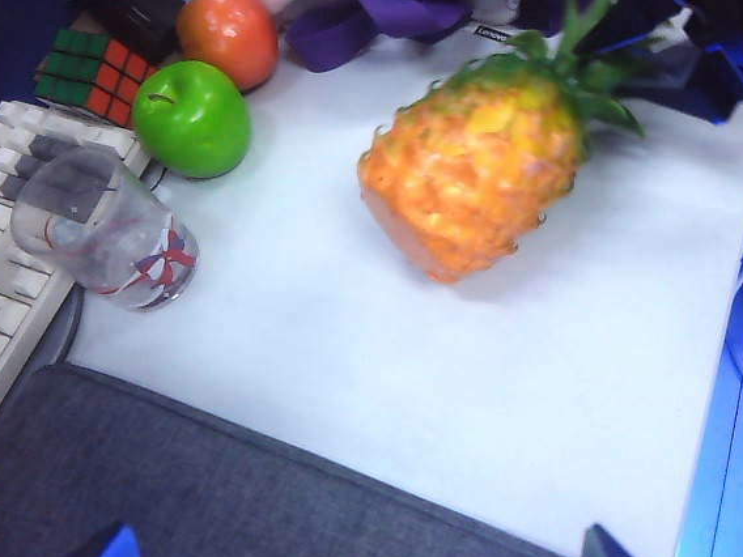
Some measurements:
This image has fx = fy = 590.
(1) If you spun the picture half a turn, which of the orange fruit located at x=228, y=33 or the apple would sit lower in the frame?
Solution: the orange fruit
(2) Is nudging the apple to the left in the camera frame the way to close the gap between it and the gripper?
Solution: no
(3) Taking leftward in the camera view as positive, is the sideways position of the orange fruit located at x=228, y=33 minus that of the gripper positive or negative?
Solution: positive
